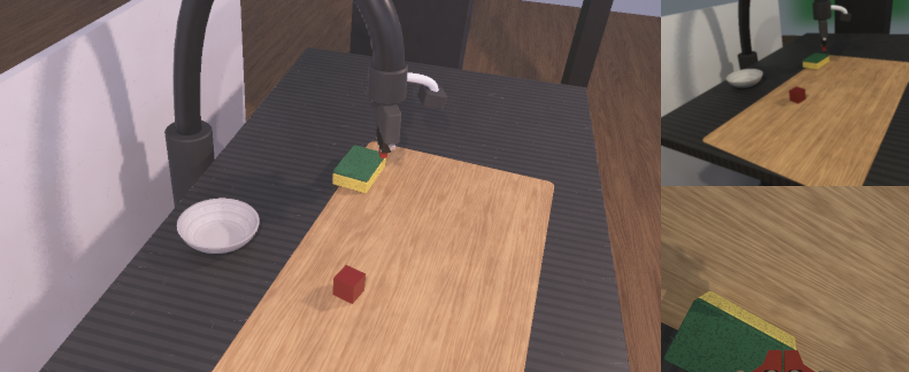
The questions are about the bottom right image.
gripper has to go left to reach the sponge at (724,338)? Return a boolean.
true

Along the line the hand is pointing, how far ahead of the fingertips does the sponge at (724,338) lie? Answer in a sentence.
The along-axis distance from the fingertips to the sponge at (724,338) works out to 4.0 cm.

